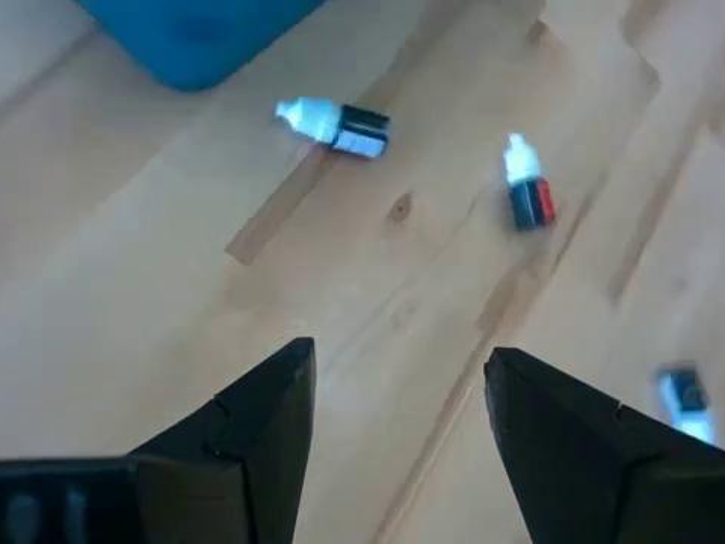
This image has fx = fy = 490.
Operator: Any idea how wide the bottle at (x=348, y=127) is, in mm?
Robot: 17 mm
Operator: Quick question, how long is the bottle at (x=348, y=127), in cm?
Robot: 4.9 cm
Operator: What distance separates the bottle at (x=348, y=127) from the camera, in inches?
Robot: 8.1 in
